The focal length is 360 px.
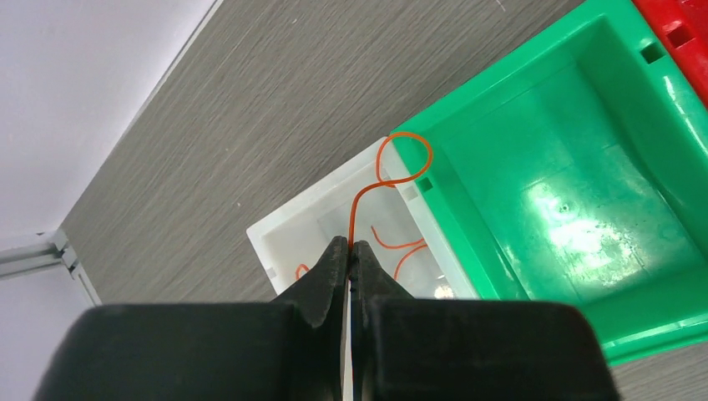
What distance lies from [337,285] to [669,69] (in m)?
0.164

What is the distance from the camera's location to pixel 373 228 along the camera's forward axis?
293 mm

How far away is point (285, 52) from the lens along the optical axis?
310 mm

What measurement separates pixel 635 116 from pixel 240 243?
320 mm

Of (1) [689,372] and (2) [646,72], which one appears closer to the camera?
(2) [646,72]

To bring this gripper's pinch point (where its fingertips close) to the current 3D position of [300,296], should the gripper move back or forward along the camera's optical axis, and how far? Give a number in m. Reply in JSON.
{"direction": "back", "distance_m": 0.065}

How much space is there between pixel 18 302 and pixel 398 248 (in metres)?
0.534

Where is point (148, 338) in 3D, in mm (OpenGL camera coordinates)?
(-19, -12, -33)

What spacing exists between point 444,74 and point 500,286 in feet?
0.498

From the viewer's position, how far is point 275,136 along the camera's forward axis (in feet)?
1.062

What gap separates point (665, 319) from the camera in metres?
0.189

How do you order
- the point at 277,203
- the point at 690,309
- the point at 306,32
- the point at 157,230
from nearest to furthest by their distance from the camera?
1. the point at 690,309
2. the point at 306,32
3. the point at 277,203
4. the point at 157,230

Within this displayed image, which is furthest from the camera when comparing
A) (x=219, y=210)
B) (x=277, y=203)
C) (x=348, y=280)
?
(x=219, y=210)

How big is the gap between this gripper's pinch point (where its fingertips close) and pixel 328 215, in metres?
0.160

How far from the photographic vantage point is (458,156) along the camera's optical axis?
0.845 ft

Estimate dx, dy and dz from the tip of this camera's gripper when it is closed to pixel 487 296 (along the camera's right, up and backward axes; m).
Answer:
(0.072, -0.031, -0.038)

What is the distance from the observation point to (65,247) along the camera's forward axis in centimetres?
50.6

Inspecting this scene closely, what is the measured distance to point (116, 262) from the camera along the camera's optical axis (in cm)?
44.1

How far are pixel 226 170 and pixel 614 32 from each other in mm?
311

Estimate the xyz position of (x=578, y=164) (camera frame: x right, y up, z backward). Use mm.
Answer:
(144, 24, -230)

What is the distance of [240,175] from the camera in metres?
0.345

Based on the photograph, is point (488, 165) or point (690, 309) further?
point (488, 165)

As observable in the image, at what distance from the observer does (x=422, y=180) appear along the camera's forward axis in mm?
194

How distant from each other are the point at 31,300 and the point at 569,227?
651 mm

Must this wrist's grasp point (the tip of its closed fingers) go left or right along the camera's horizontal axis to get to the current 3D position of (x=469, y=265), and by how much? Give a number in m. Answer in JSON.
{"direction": "right", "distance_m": 0.063}

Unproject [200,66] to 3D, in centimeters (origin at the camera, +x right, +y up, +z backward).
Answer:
(-15.0, 13.3, -35.1)

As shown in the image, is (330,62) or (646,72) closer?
(646,72)
